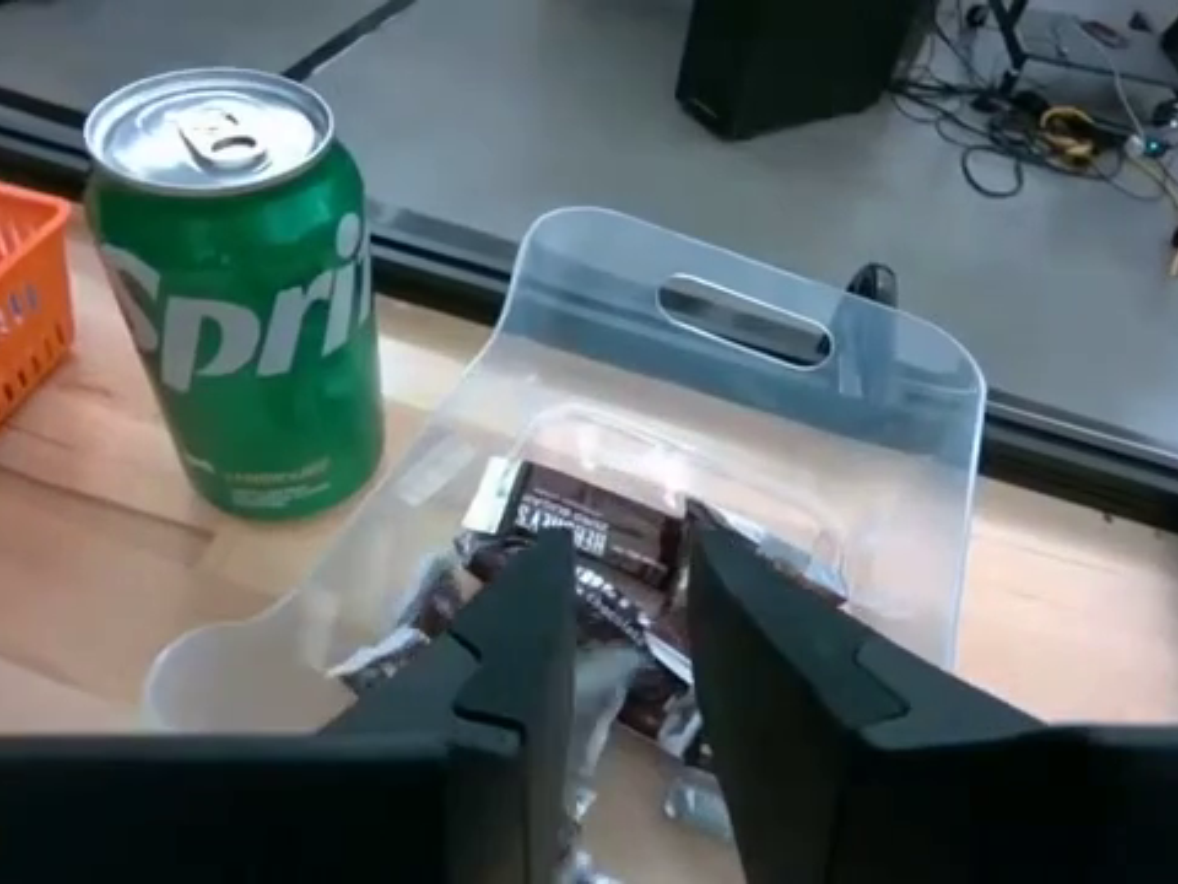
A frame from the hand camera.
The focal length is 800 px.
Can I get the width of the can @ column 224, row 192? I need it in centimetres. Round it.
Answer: Around 6 centimetres, I'd say.
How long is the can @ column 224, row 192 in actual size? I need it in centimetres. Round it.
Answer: It's about 13 centimetres long.
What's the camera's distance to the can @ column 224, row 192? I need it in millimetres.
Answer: Estimated at 170 millimetres.
